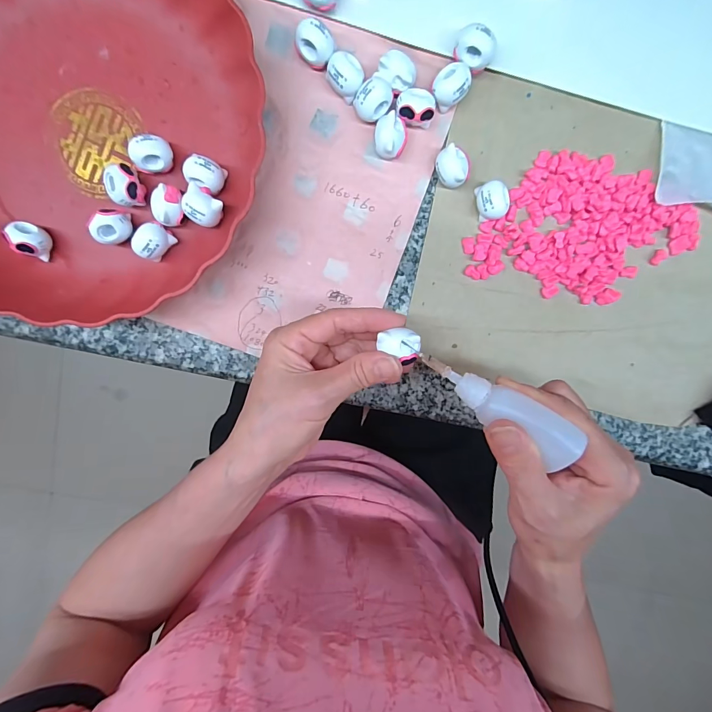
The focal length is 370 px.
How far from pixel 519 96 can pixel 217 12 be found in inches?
8.11

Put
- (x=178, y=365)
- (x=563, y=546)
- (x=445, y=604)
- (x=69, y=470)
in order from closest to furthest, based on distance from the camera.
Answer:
(x=563, y=546) → (x=445, y=604) → (x=178, y=365) → (x=69, y=470)

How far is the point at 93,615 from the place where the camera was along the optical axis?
263 millimetres

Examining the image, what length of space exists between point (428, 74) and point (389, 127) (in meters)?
0.053

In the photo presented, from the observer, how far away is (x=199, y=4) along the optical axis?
9.23 inches

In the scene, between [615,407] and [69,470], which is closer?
[615,407]

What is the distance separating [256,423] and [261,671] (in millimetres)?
116

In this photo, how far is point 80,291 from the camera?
0.268 m

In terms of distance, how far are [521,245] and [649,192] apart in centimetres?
9.7

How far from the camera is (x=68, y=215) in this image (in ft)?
0.894

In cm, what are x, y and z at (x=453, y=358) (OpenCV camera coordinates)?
(7.7, 0.2, 29.7)

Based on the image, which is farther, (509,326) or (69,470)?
(69,470)

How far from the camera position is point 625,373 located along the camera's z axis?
301mm

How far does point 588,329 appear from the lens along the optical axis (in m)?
0.295

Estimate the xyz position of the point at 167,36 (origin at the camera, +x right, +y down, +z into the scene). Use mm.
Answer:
(-128, -217, 254)

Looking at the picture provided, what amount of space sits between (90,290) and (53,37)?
171 millimetres

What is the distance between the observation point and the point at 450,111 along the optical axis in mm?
269

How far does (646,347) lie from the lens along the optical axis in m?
0.299

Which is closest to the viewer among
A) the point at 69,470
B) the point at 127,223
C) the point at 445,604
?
the point at 445,604

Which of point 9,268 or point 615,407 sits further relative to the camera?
point 615,407

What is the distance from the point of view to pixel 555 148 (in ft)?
0.895

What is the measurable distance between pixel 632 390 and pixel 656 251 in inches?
4.29

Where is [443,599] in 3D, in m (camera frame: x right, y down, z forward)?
(0.056, 0.157, 0.241)
